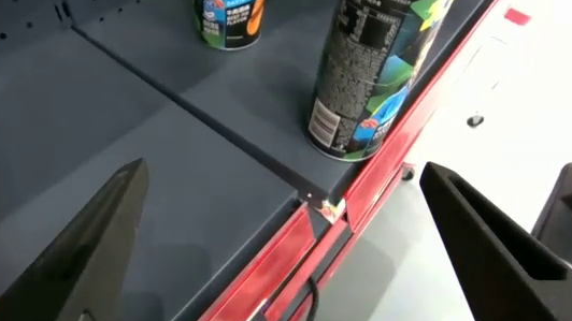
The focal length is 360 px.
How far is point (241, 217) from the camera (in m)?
0.250
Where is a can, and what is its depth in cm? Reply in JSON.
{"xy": [386, 20], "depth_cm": 19.6}
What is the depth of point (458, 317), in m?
1.146
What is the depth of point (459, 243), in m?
0.104
